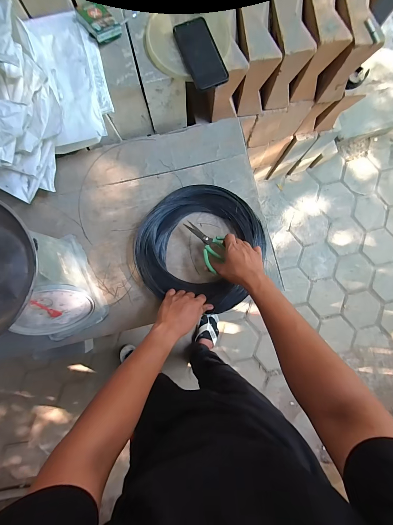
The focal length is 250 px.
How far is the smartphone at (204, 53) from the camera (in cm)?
55.6
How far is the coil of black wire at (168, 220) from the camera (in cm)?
66.6
